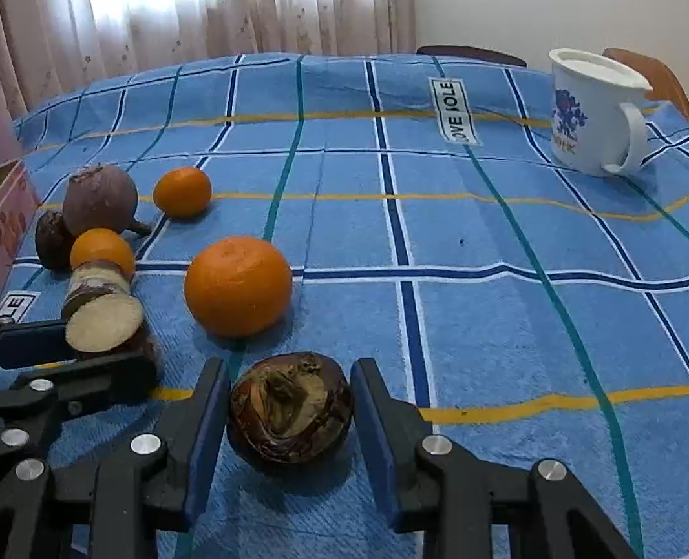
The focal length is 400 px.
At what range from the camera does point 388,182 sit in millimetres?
275

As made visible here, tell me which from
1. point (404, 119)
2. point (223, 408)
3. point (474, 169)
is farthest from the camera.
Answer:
point (404, 119)

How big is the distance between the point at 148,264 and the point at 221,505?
0.494 feet

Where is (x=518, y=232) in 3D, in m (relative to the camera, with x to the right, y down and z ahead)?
(0.107, -0.028, 0.225)

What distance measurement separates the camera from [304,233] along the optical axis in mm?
230

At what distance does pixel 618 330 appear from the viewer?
16.1 cm

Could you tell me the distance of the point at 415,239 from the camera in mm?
220

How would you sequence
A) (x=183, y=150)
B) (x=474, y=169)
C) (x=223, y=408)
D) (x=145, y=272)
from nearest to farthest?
(x=223, y=408)
(x=145, y=272)
(x=474, y=169)
(x=183, y=150)

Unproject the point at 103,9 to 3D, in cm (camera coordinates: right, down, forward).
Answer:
(-69.3, -82.1, 81.8)

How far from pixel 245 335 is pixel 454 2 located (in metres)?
2.580

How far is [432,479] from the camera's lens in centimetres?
7.4

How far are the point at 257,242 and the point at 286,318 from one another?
0.037 meters

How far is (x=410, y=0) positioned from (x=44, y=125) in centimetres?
226.6

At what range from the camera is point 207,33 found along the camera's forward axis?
46.66 inches

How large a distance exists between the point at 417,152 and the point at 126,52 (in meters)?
1.158

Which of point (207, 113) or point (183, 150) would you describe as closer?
point (183, 150)

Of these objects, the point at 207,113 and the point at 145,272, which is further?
the point at 207,113

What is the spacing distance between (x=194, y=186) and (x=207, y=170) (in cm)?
7.0

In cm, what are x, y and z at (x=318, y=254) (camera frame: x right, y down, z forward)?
(-1.4, -1.4, 21.4)

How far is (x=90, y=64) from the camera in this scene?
85.5 cm

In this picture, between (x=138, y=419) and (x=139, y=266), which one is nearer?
(x=138, y=419)

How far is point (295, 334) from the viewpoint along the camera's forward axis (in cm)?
17.2

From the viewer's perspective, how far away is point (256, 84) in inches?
15.31
